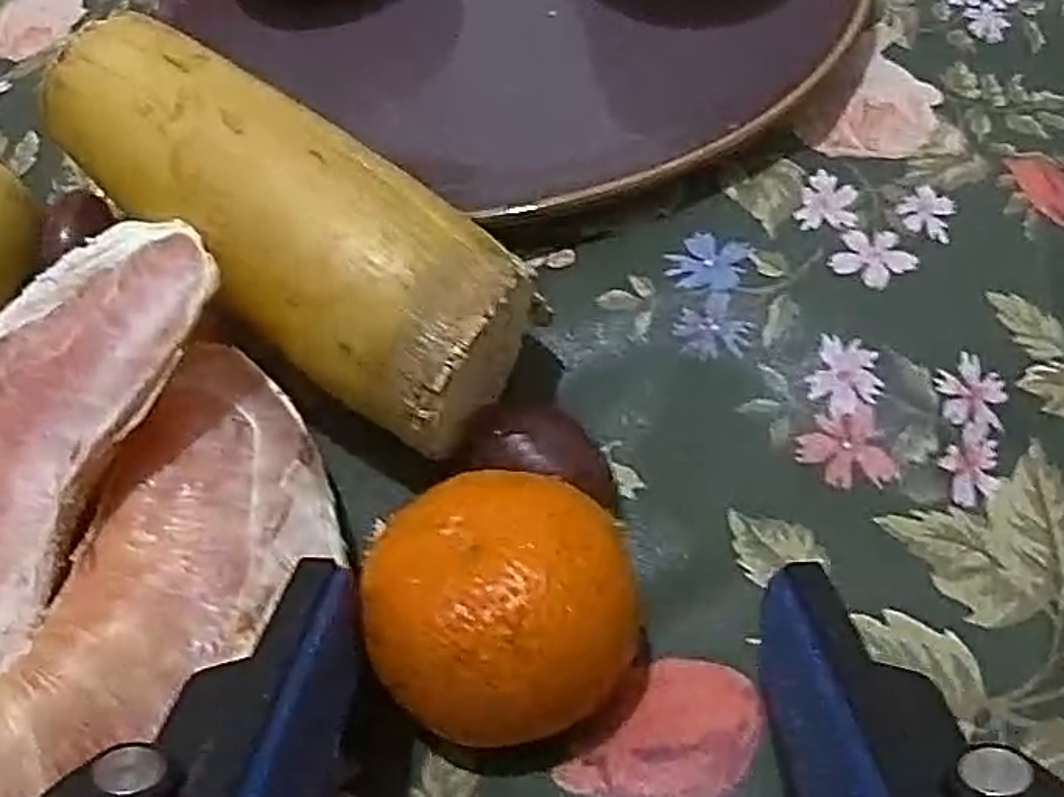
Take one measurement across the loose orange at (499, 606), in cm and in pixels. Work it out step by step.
Physical size ≈ 3.6 cm
Endpoints: (476, 469), (524, 746)
Size in pixels = sqrt((524 - 476)^2 + (746 - 469)^2) = 281 px
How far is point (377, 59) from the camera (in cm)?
23.9
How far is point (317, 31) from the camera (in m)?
0.252
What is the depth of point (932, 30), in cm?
21.9
